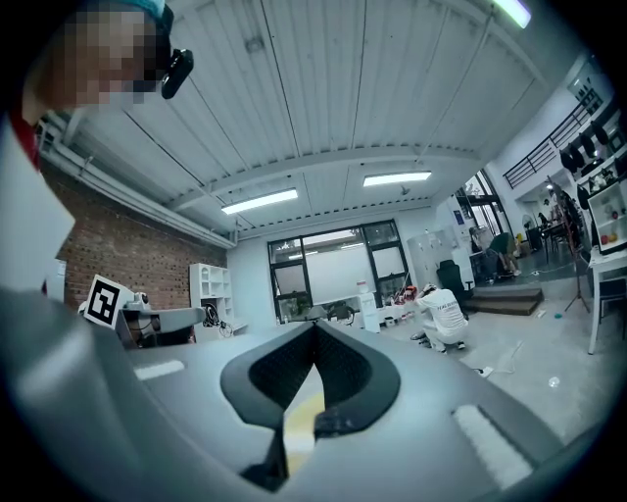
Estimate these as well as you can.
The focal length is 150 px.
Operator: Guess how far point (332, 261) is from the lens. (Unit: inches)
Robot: 139.3 in
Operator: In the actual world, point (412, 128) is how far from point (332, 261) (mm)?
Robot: 2980 mm
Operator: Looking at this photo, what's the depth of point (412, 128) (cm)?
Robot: 136.1 cm
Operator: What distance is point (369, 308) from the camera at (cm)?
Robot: 265.1 cm
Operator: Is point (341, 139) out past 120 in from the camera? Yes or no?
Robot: no
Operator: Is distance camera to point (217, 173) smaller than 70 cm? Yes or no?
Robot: no
